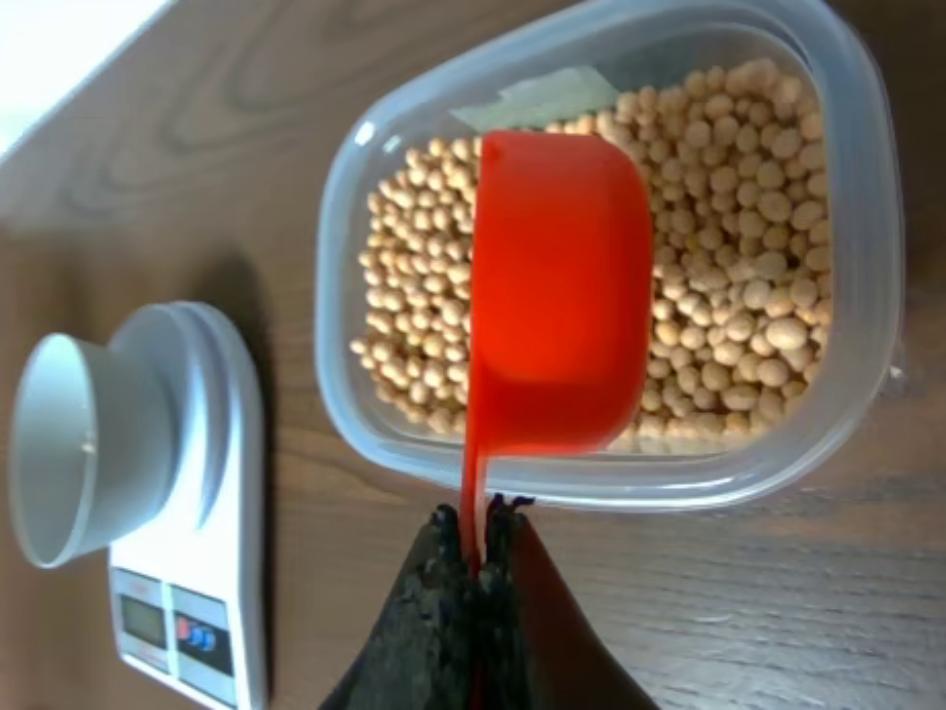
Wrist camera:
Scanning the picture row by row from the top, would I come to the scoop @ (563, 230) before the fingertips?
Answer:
Yes
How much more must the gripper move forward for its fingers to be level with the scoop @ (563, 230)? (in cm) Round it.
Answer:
Approx. 3 cm
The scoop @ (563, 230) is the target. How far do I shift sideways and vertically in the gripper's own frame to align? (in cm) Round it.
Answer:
Right by 2 cm, up by 4 cm
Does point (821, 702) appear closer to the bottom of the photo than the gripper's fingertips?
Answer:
Yes
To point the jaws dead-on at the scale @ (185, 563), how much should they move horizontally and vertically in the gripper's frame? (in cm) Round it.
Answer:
Left by 15 cm, down by 19 cm
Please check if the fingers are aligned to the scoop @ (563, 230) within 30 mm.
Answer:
No
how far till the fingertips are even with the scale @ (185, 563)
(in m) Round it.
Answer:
Approx. 0.21 m
